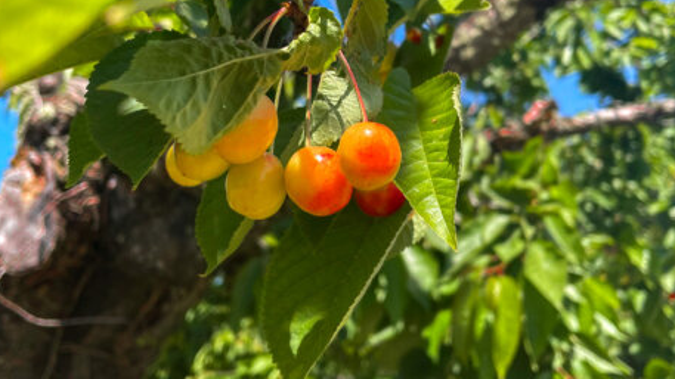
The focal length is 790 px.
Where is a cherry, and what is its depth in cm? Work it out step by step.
Position in the image: (316, 182)
Opposite edges: (299, 149), (336, 211)
Apparent size = sqrt((336 - 299)^2 + (211 - 149)^2) = 72 px
Physical size ≈ 2.3 cm
Distance = focal length * physical size / apparent size = 790 * 2.3 / 72 = 25.2 cm
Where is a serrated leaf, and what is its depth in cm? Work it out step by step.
Position in the image: (427, 145)
Opposite edges: (405, 71), (449, 245)
Apparent size = sqrt((449 - 405)^2 + (245 - 71)^2) = 179 px
Physical size ≈ 5.9 cm
Distance = focal length * physical size / apparent size = 790 * 5.9 / 179 = 26.0 cm
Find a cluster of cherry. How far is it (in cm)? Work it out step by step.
Position in the image: (302, 170)
Opposite edges: (166, 161), (396, 173)
Apparent size = sqrt((396 - 166)^2 + (173 - 161)^2) = 230 px
Physical size ≈ 7.3 cm
Distance = focal length * physical size / apparent size = 790 * 7.3 / 230 = 25.1 cm
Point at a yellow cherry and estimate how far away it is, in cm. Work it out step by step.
Position in the image: (250, 134)
Opposite edges: (226, 160), (275, 108)
Apparent size = sqrt((275 - 226)^2 + (160 - 108)^2) = 71 px
Physical size ≈ 2.2 cm
Distance = focal length * physical size / apparent size = 790 * 2.2 / 71 = 24.5 cm
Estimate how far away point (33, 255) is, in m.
0.71
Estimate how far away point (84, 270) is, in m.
0.78
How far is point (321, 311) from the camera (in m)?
0.26
